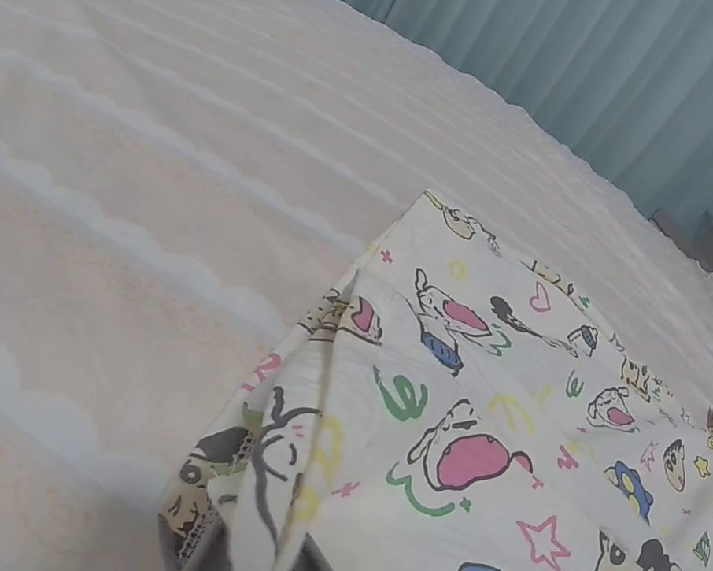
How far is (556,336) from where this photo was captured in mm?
242

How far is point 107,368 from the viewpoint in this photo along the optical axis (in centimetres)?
10.6

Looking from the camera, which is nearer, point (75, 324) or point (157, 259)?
point (75, 324)

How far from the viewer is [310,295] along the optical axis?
0.578ft

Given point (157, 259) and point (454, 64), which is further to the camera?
point (454, 64)

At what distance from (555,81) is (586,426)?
137.6 cm

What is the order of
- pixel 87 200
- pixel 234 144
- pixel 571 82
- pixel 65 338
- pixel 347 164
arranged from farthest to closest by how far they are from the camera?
1. pixel 571 82
2. pixel 347 164
3. pixel 234 144
4. pixel 87 200
5. pixel 65 338

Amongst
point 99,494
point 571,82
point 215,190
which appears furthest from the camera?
point 571,82

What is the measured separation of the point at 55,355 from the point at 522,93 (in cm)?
149.0

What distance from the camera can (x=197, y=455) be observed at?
4.01 inches

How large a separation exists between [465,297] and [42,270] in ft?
0.655

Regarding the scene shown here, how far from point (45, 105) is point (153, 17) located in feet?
0.782

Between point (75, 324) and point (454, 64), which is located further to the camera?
point (454, 64)

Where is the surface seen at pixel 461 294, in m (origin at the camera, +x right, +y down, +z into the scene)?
(0.057, 0.005, 0.224)

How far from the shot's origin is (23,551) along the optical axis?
0.063 metres

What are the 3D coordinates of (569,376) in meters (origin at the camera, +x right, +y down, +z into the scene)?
(0.119, 0.048, 0.219)

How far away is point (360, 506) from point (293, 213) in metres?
0.149

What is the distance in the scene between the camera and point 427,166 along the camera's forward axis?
0.364 metres

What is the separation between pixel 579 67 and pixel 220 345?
150.9 centimetres

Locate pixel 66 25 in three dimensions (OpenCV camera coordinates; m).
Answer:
(-0.223, -0.221, 0.246)

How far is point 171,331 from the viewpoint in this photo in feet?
0.420

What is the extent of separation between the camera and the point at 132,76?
0.233m

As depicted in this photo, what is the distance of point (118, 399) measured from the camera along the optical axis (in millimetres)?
103
